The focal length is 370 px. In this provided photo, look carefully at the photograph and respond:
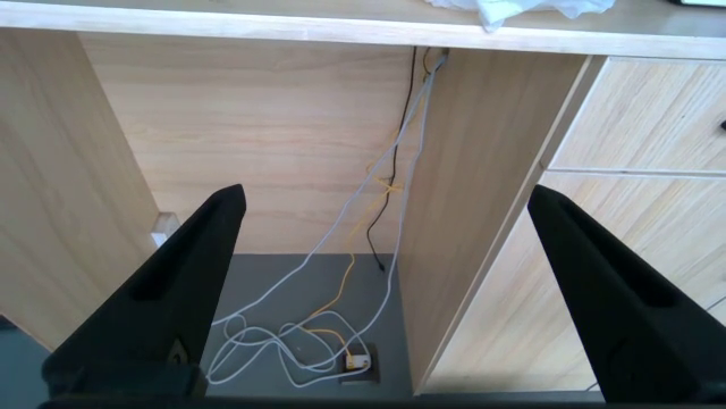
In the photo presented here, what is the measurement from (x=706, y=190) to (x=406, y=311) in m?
0.734

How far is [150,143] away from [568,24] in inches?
34.30

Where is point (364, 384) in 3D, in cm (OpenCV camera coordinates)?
(-0.1, 42.4, 95.8)

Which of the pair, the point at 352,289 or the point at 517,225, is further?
the point at 352,289

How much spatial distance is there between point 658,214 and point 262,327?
2.962 feet

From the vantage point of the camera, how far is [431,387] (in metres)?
0.839

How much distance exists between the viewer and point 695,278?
543mm

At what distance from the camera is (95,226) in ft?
2.468

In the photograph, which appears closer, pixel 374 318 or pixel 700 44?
pixel 700 44

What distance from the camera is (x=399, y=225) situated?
1.090 m

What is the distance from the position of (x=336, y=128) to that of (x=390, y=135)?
12.7 cm

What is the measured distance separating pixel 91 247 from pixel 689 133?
0.935 metres

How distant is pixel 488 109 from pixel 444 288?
13.41 inches

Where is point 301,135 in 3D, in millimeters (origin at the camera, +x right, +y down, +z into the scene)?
(-148, -185, 874)

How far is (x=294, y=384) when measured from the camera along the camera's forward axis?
95.0cm

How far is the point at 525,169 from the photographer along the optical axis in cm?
42.4

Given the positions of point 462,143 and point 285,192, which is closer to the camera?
point 462,143

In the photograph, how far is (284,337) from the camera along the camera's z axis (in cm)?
101.3

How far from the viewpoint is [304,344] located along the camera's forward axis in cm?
100.5

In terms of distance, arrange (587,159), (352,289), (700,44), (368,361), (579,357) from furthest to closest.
(352,289) → (368,361) → (579,357) → (587,159) → (700,44)

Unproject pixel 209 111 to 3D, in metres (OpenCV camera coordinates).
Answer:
(-0.339, -0.226, 0.819)

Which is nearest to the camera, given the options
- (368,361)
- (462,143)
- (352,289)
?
(462,143)

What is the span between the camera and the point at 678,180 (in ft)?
1.299
